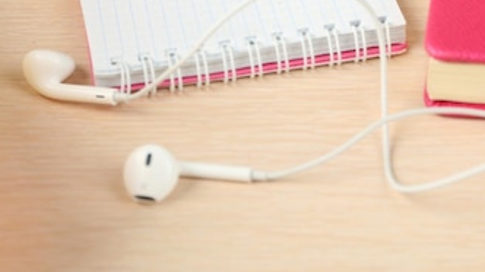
the earbud seen at <167, 171> camera range: 50.6 centimeters
which bigger the white spiral binding seen at <256, 63> vs the earbud seen at <167, 171>: the white spiral binding
depth of the white spiral binding seen at <256, 63>: 54.4 centimeters
the white spiral binding seen at <256, 63> ↔ the earbud seen at <167, 171> distance: 5.5 centimeters
